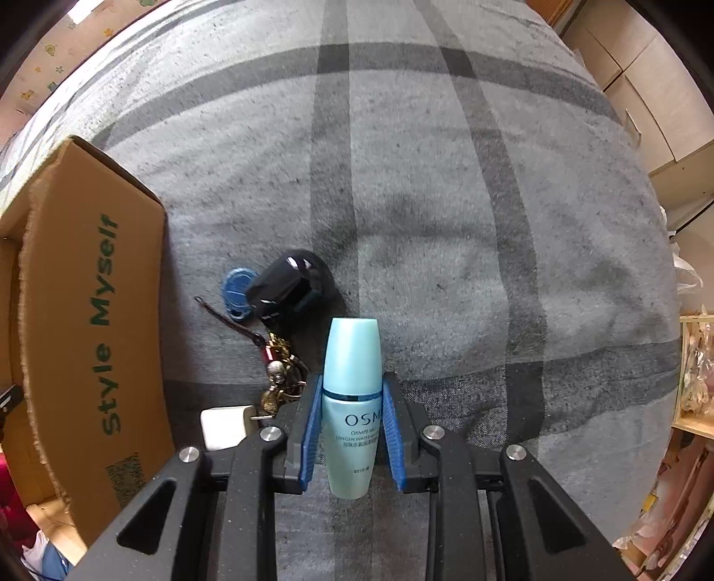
The front-to-back separation from the spot at x=189, y=466 back to the spot at x=541, y=257 is 9.0 centimetres.
Of the spot at x=300, y=482 and the spot at x=269, y=376, the one farther from the camera is the spot at x=269, y=376.
The spot at x=458, y=418 has a depth from the camera of 14.5 centimetres.
From where the picture was taken, the spot at x=245, y=263 is about 16.1 centimetres away.
The spot at x=300, y=482 and the spot at x=269, y=376 sit about 9.9 centimetres from each other.
The distance between the lens and the spot at x=554, y=270 is 14.6 centimetres.
